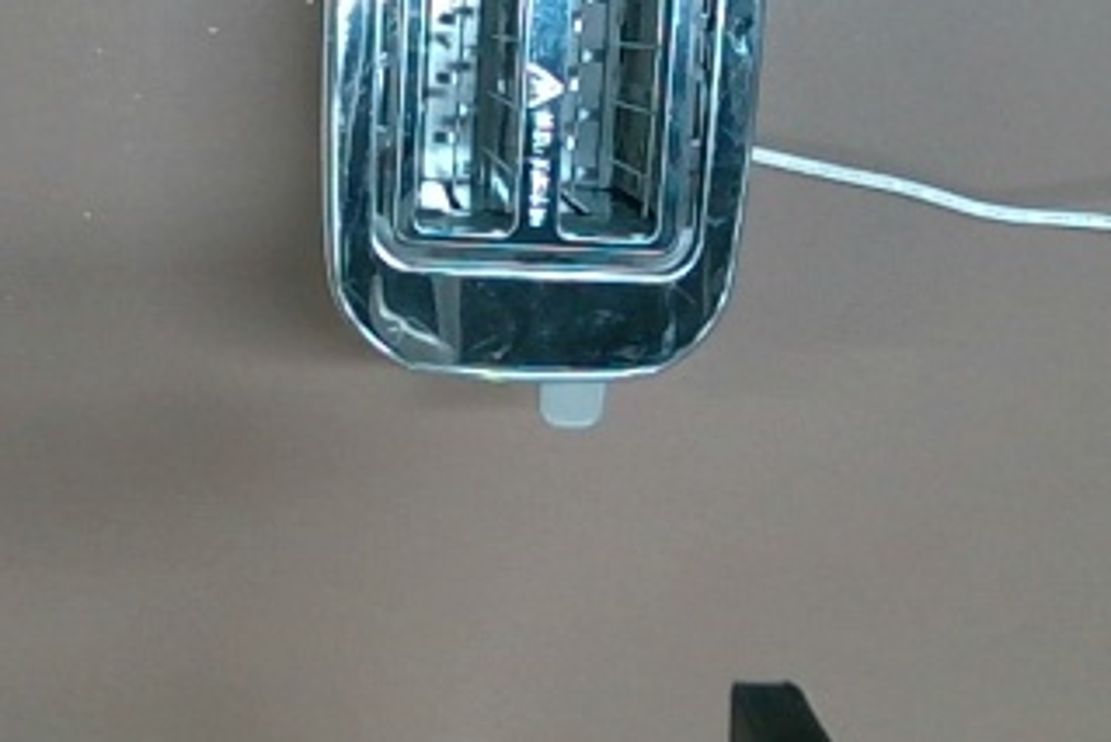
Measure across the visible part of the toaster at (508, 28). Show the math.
Physical size ≈ 15.5 cm
Edge pixels: (325, 20), (759, 41)
Size in the image = √((759 - 325)² + (41 - 20)²) = 435 px
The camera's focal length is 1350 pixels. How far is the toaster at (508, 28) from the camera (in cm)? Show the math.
Depth = focal length × physical size / size in the image = 1350 × 15.5 / 435 = 48.1 cm
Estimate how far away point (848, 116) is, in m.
0.668
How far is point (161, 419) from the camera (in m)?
0.676
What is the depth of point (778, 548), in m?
0.699
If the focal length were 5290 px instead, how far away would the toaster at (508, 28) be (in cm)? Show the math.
Depth = focal length × physical size / size in the image = 5290 × 15.5 / 435 = 188.5 cm
